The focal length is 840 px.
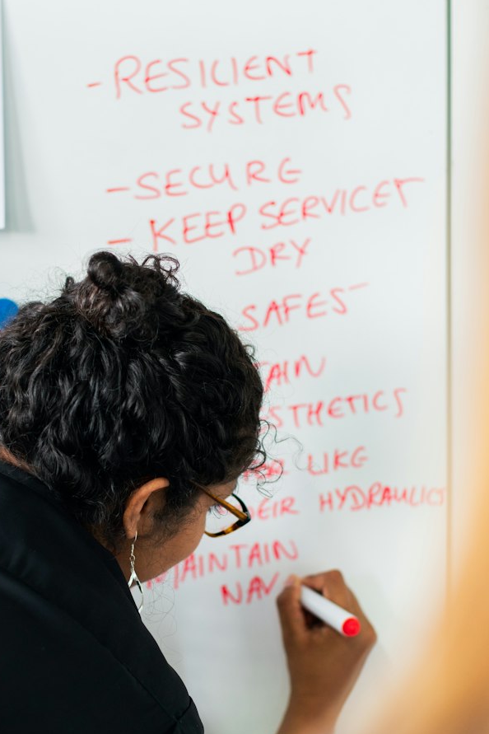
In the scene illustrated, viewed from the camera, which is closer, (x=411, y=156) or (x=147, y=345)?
(x=147, y=345)

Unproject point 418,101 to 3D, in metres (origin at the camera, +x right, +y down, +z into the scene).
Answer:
(0.19, -0.28, 0.93)

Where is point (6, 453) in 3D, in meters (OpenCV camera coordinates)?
(-0.20, 0.07, 0.70)

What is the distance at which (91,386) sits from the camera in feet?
2.17

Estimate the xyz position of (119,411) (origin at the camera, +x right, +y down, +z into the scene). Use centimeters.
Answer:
(-10, 4, 66)

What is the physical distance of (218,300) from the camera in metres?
0.92

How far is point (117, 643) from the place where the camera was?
61cm

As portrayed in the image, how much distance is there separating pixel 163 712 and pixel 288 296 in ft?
1.52

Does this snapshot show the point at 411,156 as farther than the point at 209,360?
Yes

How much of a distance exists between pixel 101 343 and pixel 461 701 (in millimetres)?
459

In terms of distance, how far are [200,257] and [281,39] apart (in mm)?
242

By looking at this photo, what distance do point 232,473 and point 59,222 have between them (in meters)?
0.34

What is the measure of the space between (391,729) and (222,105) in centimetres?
74

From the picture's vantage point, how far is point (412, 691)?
29 centimetres

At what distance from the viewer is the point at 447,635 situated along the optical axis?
0.94ft

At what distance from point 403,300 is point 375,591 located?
33cm

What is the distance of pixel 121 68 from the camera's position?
88cm

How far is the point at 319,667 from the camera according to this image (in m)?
0.92

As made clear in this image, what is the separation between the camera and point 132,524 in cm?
71

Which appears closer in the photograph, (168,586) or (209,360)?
(209,360)

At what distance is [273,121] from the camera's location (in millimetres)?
911
